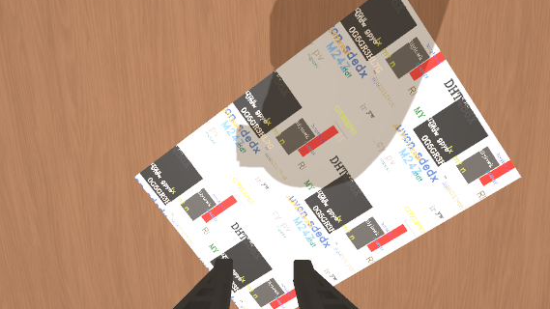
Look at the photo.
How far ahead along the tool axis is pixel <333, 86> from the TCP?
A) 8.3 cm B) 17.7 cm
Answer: B
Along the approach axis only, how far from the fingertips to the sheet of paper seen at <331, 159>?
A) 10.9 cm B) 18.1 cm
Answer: B
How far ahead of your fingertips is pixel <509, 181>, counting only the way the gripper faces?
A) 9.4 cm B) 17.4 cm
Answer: B
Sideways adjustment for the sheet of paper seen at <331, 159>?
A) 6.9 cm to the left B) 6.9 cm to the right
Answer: B
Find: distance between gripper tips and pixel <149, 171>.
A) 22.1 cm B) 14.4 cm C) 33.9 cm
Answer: A
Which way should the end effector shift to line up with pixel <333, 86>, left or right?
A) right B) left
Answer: A
